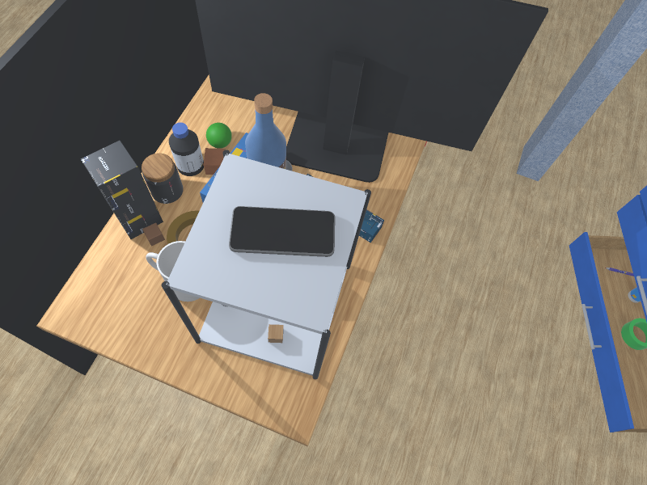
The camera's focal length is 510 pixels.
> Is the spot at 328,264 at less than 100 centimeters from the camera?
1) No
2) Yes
2) Yes
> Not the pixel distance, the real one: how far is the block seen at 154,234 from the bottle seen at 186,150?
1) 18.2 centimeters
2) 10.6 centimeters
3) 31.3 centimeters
1) 18.2 centimeters
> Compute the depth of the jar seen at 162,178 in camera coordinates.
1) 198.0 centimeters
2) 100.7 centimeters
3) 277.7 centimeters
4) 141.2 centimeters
2) 100.7 centimeters
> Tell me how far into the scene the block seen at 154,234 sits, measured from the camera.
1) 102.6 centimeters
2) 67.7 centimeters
1) 102.6 centimeters
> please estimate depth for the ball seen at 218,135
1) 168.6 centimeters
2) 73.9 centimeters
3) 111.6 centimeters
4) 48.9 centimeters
3) 111.6 centimeters
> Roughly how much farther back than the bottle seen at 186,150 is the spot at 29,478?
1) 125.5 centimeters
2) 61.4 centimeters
2) 61.4 centimeters
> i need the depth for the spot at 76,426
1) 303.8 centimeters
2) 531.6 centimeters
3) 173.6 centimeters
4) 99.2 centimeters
3) 173.6 centimeters
